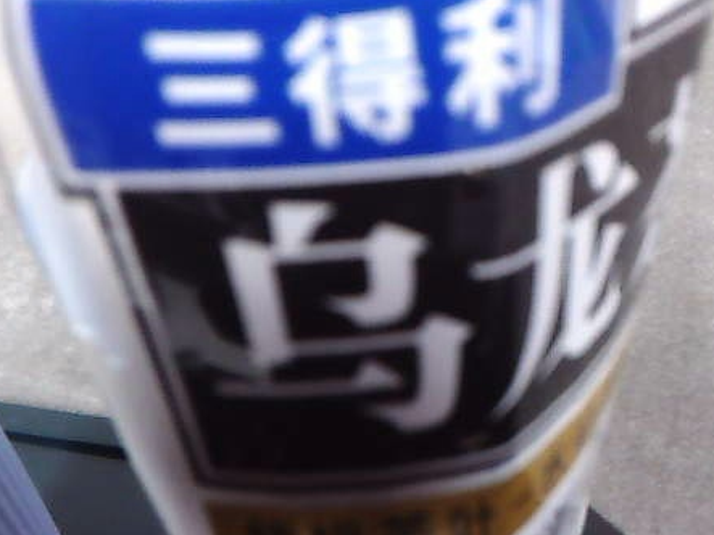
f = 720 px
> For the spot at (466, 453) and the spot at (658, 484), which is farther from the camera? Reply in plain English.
Looking at the spot at (466, 453) and the spot at (658, 484), the one further back is the spot at (658, 484).
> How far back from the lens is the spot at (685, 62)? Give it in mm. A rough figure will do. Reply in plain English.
The range from the camera to the spot at (685, 62) is 70 mm.
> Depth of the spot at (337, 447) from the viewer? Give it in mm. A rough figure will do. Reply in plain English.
The camera is separated from the spot at (337, 447) by 58 mm.
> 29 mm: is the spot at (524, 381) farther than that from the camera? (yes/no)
Yes
